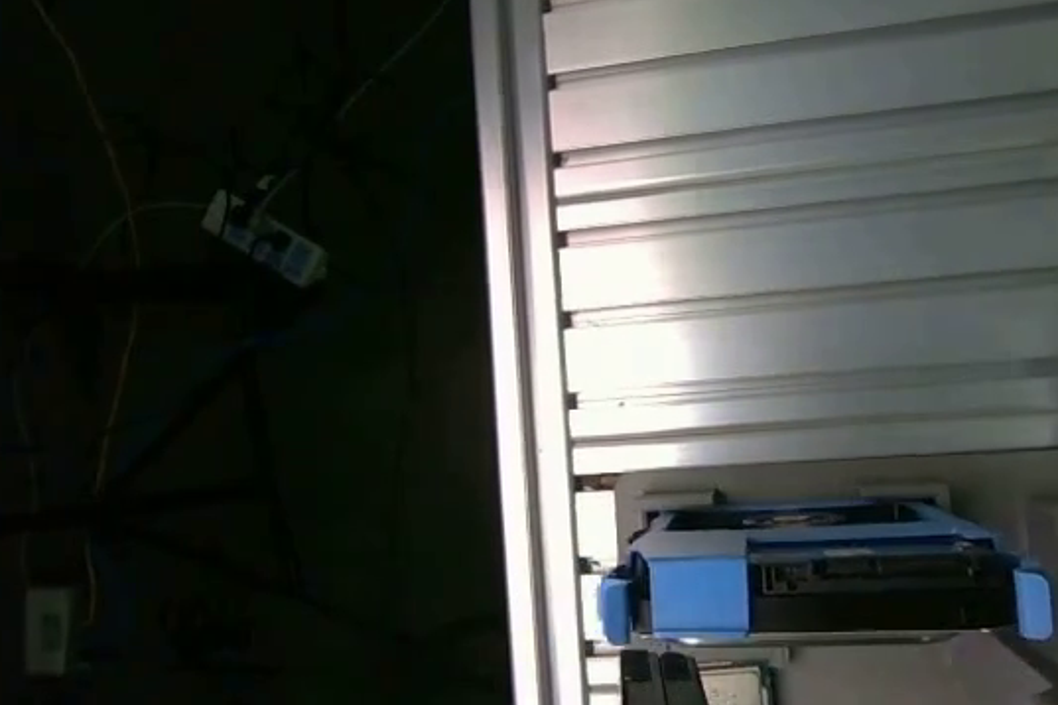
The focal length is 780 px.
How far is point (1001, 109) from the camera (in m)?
0.348
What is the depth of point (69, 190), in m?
1.377
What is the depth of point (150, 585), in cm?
133.6
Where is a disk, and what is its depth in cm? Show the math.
Location: (818, 585)
Endpoints: (609, 572), (1034, 568)
Span in the image = sqrt((1034 - 609)^2 + (572 - 568)^2) = 425 px
Actual span ≈ 11.1 cm
Distance = focal length * actual span / span in the image = 780 * 11.1 / 425 = 20.4 cm
